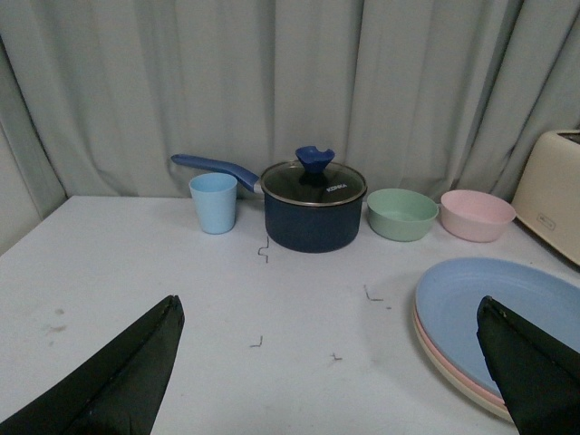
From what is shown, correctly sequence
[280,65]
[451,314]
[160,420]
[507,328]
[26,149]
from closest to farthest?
1. [507,328]
2. [160,420]
3. [451,314]
4. [280,65]
5. [26,149]

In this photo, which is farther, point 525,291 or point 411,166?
point 411,166

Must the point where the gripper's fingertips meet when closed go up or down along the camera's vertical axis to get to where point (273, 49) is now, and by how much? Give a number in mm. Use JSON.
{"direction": "up", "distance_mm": 282}

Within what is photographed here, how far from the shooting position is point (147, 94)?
0.572 m

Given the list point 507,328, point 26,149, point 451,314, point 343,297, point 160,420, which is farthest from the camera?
point 26,149

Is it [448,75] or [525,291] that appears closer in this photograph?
[525,291]

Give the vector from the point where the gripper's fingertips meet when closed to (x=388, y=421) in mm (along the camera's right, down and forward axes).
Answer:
(83, 164, 233)

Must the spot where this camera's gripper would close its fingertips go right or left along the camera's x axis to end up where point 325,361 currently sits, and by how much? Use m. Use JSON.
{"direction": "right", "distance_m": 0.031}

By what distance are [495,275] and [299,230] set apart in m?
0.276

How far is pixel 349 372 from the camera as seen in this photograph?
380mm

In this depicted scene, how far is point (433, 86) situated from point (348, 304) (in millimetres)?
375

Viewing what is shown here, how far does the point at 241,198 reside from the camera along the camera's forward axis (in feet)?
2.365

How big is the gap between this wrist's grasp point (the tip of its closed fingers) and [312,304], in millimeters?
378

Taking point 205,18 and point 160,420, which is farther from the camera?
point 205,18

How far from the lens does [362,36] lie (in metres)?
0.518

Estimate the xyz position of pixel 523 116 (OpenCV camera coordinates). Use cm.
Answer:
(39.0, -17.7, 59.8)

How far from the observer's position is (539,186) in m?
0.599

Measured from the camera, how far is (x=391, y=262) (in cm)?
55.2

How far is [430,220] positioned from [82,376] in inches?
22.64

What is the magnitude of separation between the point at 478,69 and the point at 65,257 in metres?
0.696

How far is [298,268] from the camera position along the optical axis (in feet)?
1.758

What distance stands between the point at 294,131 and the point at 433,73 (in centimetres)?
23.8

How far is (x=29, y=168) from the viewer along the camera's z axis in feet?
1.987

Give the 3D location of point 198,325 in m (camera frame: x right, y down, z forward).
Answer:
(-0.110, 0.125, 0.437)

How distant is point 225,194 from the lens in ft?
1.865

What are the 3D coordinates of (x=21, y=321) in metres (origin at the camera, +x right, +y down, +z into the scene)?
(-0.329, 0.121, 0.439)

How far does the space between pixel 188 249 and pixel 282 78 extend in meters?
0.304
